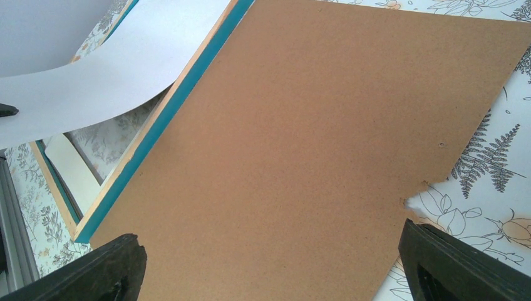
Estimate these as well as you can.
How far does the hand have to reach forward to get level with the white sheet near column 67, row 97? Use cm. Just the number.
28.8
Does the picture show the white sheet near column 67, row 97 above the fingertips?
Yes.
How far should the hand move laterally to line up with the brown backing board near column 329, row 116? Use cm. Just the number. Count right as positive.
5.2
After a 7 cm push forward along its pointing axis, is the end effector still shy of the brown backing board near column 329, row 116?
Yes.
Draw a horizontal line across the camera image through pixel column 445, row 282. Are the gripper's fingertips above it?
Yes.
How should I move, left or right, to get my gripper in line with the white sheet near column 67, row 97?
left
